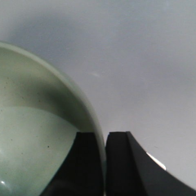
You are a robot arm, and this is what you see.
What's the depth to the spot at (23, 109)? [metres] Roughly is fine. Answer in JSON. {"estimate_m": 0.15}
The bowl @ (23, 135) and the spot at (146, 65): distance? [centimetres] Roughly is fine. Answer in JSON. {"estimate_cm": 12}
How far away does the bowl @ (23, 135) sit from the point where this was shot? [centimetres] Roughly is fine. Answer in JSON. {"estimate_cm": 15}
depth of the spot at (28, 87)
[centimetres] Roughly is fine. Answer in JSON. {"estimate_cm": 14}
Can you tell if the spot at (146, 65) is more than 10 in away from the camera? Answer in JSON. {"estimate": false}
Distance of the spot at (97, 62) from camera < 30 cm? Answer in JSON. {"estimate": true}
